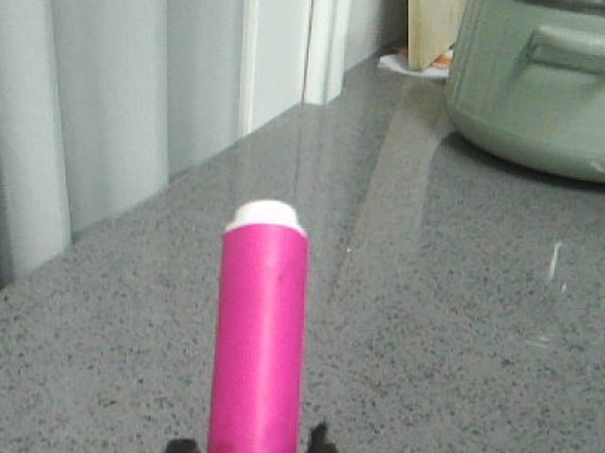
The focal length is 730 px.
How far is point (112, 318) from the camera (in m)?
0.390
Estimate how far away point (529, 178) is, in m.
0.582
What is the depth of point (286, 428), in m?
0.111
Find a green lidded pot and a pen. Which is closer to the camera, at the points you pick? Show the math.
Green lidded pot: pixel (589, 85), depth ≈ 51.3 cm
Pen: pixel (255, 450), depth ≈ 10.8 cm
Depths: 10.8 < 51.3
Closer: pen
